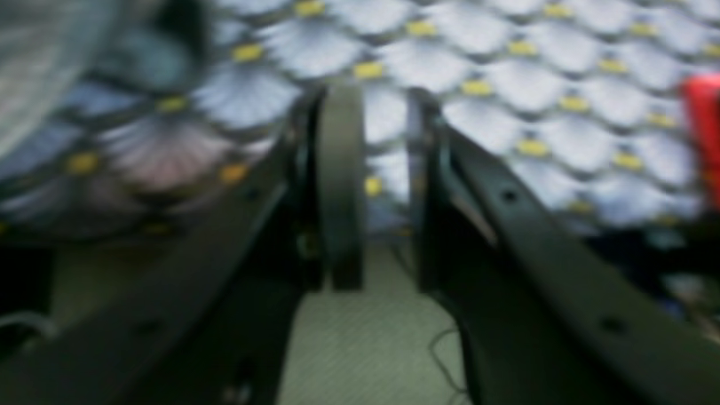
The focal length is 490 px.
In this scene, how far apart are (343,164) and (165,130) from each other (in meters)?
0.07

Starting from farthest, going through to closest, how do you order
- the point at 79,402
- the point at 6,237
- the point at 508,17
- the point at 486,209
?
the point at 508,17 → the point at 6,237 → the point at 486,209 → the point at 79,402

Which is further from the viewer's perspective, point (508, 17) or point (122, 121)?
point (508, 17)

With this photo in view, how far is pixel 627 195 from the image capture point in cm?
17.8

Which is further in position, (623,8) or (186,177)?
(623,8)

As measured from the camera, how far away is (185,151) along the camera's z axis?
0.472 ft

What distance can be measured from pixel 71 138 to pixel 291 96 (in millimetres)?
63

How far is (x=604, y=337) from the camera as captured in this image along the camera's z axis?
0.06 m

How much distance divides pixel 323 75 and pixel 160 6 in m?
0.06

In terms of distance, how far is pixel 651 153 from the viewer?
7.26 inches

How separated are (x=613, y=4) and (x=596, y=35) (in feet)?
0.07

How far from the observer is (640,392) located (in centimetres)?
4.8

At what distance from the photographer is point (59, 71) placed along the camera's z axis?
0.459ft

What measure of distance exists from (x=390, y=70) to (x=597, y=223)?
0.306ft

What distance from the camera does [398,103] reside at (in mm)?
164

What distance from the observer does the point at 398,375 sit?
0.78 meters

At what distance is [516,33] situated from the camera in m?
0.18

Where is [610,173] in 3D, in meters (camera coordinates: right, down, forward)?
(0.094, -0.011, 0.178)

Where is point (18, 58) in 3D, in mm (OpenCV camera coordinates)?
(-96, -41, 138)

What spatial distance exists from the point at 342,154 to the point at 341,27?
0.09 meters

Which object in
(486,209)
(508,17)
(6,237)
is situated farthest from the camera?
(508,17)

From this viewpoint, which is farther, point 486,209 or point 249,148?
point 249,148

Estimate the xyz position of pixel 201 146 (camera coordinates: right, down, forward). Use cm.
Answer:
(-4.7, -1.7, 14.5)
